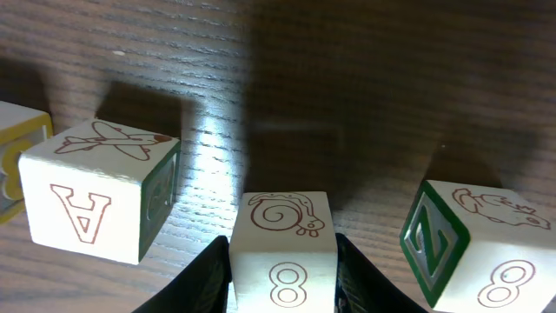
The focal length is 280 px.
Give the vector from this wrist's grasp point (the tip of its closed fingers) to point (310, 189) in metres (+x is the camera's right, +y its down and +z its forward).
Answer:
(0.013, -0.022, 0.007)

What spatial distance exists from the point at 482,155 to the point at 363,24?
2.33 inches

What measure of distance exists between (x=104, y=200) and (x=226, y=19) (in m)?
0.058

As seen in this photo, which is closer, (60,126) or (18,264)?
(60,126)

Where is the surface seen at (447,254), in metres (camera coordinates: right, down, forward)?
(0.049, 0.028, 0.080)

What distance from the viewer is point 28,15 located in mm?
81

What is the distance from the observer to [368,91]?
0.086 metres

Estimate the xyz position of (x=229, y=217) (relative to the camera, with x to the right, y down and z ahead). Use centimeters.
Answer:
(-1.8, 2.4, 10.8)

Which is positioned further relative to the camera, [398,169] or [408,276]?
[408,276]

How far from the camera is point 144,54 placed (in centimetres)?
8.4

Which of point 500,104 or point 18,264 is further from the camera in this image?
point 18,264

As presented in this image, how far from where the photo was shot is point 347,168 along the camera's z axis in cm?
9.7

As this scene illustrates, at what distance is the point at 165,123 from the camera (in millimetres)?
93

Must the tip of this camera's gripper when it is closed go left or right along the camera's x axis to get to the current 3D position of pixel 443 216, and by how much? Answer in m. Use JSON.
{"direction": "right", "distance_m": 0.051}

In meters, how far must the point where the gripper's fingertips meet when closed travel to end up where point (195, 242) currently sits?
0.038

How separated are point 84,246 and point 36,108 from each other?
51 mm

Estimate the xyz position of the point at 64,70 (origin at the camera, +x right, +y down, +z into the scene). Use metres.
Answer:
(-0.066, -0.026, 0.087)

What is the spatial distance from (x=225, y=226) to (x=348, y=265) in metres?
0.054

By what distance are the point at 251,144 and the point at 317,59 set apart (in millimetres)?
34

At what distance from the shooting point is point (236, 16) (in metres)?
0.078

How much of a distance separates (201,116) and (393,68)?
0.060 m

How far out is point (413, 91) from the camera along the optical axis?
0.085m

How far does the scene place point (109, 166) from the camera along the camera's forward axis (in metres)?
0.072

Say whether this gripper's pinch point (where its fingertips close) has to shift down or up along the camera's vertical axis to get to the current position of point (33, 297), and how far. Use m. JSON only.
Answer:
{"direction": "down", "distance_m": 0.034}

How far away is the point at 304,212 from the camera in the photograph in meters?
0.089
